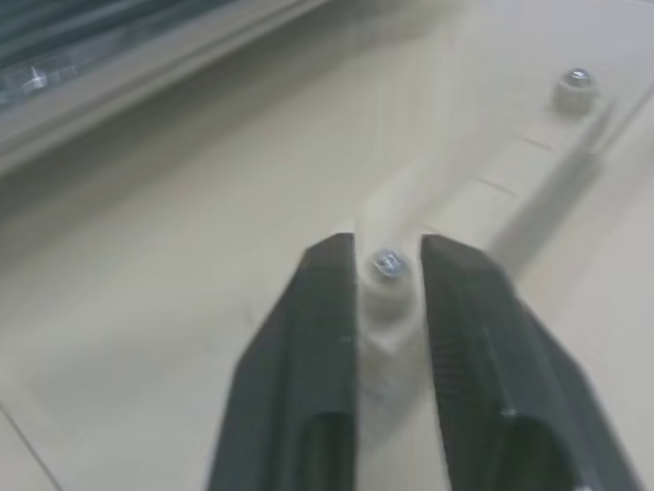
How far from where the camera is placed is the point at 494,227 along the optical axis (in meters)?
0.14

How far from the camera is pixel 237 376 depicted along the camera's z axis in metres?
0.07

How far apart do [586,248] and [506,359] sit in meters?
0.10

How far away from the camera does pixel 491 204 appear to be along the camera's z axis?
0.14 metres

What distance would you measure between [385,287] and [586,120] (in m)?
0.11

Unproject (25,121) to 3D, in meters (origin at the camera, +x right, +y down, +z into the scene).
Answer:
(-0.092, -0.038, 0.164)

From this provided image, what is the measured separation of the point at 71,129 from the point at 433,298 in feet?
0.47

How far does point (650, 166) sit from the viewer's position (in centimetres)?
17.3

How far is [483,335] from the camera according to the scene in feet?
0.22

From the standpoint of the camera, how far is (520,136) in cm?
16.5

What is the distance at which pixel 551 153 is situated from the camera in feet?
0.51

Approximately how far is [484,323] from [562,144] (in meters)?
0.11

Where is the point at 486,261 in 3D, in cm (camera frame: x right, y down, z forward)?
(2.4, 0.2, 8.0)

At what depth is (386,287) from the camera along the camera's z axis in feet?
0.31

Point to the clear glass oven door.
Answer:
(325,150)
